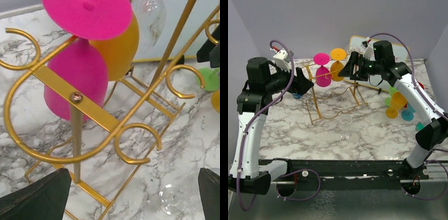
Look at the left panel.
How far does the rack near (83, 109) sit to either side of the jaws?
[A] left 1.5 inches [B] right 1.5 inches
A
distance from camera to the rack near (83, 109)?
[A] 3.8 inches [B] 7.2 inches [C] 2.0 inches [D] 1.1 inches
B
